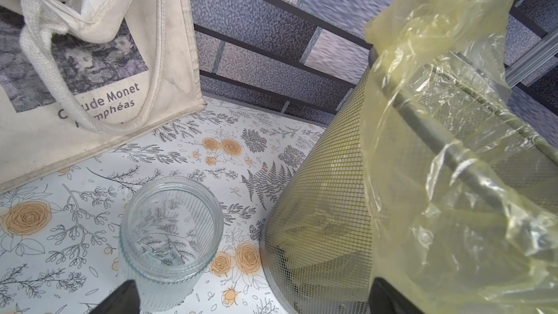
Measured from the fingertips, the yellow plastic bag seen at (473, 199) is 0.117 m away.
